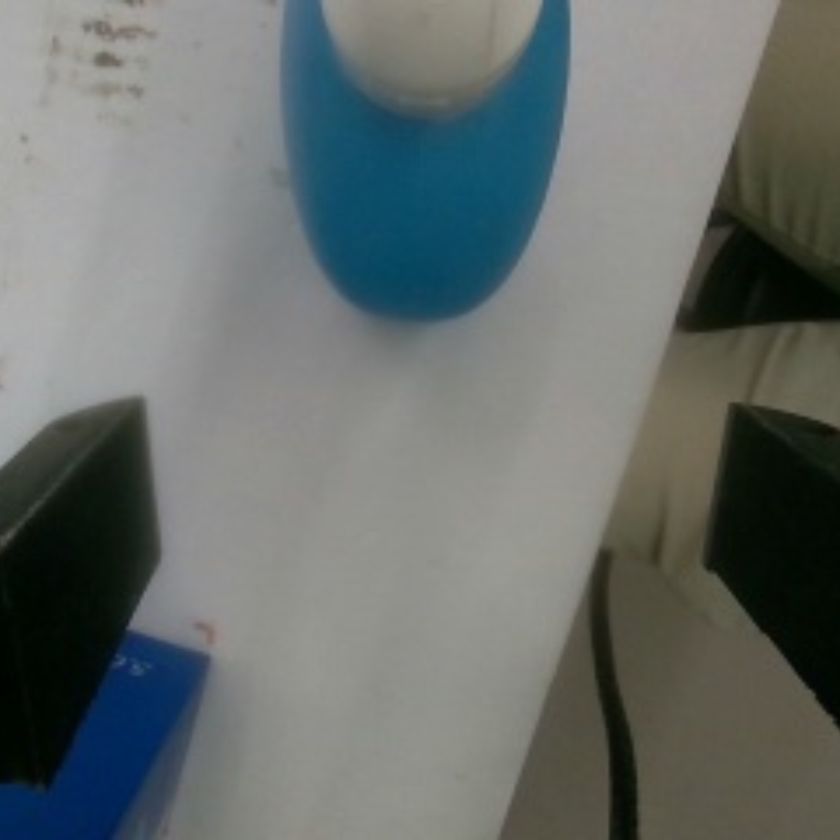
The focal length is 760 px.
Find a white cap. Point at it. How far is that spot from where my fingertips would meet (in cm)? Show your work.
Where the fingertips would meet: pixel (422, 471), depth: about 11.4 cm
White cap: pixel (425, 50), depth: about 10.8 cm
Forward = object depth - fingertip depth = 10.8 - 11.4 = -0.6 cm
Right of the fingertips: about 0.0 cm
Down from the fingertips: about -6.0 cm
Straight-line distance = sqrt(forward^2 + right^2 + down^2) = sqrt((-0.6)^2 + 0.0^2 + (-6.0)^2) = 6.0 cm
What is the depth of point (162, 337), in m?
0.304
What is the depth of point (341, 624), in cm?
31.6
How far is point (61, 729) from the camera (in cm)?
8.1
